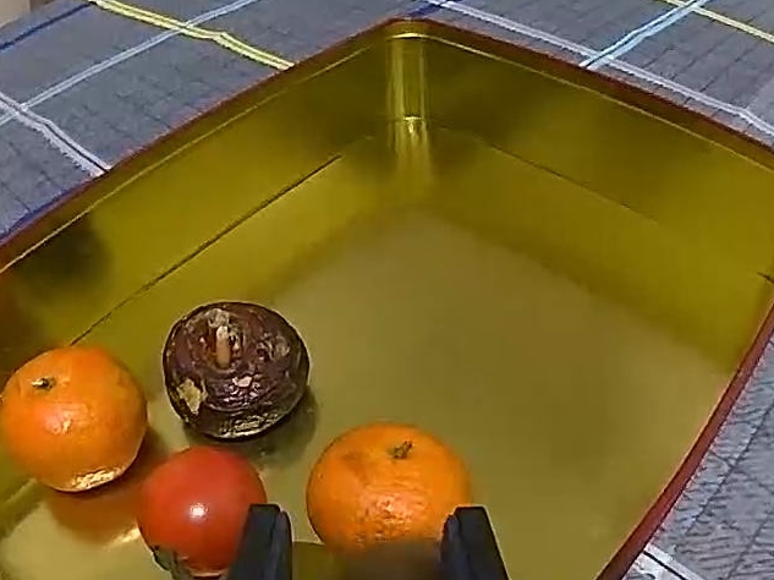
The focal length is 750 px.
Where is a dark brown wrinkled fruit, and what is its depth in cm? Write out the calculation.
Pixel: (232, 357)
Edge pixels: (164, 370), (308, 370)
Size in the image = 308 − 164 = 144 px
Actual size ≈ 3.9 cm
Depth = focal length × actual size ÷ size in the image = 750 × 3.9 ÷ 144 = 20.3 cm
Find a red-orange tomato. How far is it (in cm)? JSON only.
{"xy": [198, 496], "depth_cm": 16.4}
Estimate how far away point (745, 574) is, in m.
0.17
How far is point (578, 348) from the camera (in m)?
0.22
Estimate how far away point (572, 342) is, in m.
0.22
